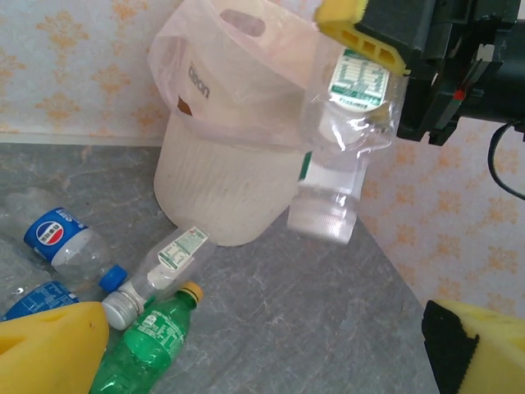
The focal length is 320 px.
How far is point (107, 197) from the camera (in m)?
0.485
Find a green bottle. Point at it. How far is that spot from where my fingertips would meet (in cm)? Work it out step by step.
Where the fingertips would meet: at (262, 317), depth ≈ 9.4 cm
Green bottle: at (143, 341), depth ≈ 32.8 cm
Ahead = object depth − fingertip depth = 32.8 − 9.4 = 23.4 cm
Right of the fingertips ≈ -11.8 cm
Down from the fingertips ≈ 11.2 cm
Distance = √(ahead² + right² + down²) = √(23.4² + (-11.8)² + 11.2²) = 28.5 cm
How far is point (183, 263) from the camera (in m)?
0.406
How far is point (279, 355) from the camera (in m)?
0.449
